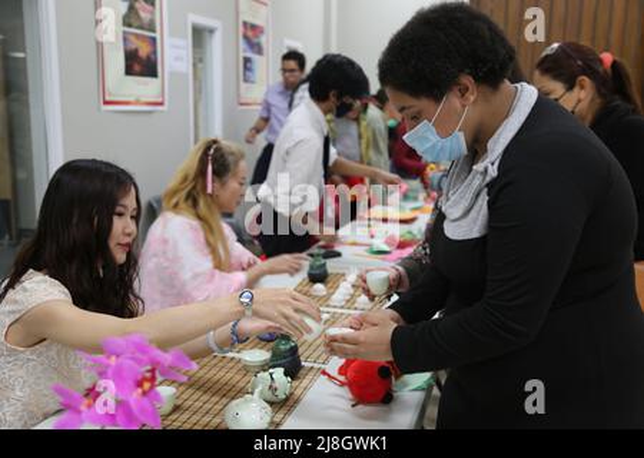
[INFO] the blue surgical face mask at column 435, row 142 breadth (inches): 5.8
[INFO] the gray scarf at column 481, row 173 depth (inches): 81.5
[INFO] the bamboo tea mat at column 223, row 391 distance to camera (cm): 246.4
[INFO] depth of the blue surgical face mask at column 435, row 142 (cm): 216.0
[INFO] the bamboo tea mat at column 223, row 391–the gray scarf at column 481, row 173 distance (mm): 887
